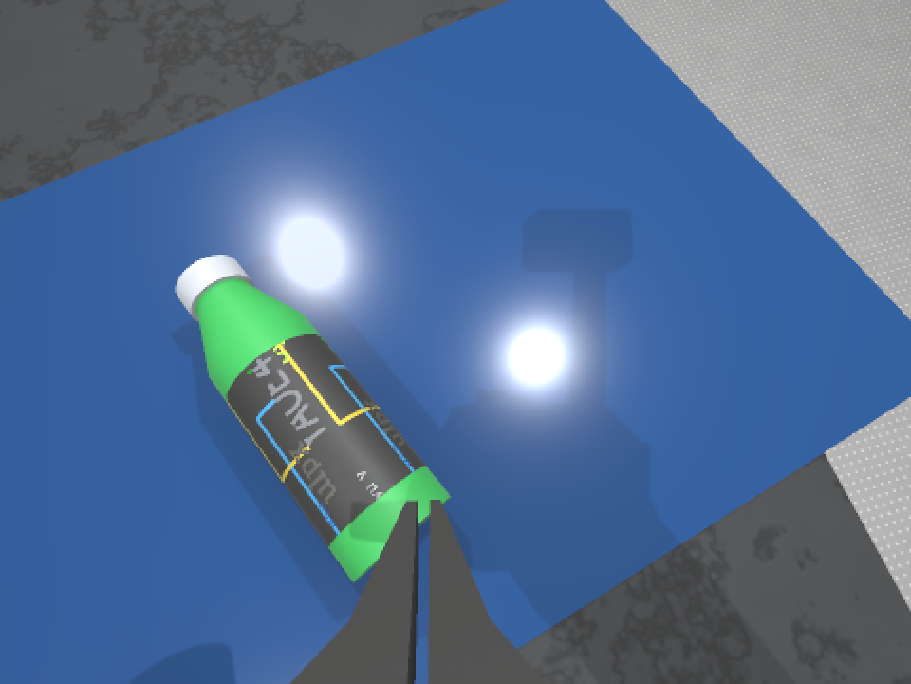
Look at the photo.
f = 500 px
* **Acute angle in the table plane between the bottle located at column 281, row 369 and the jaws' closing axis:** 51°
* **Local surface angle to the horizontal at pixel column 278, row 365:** 7°
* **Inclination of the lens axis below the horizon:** 69°
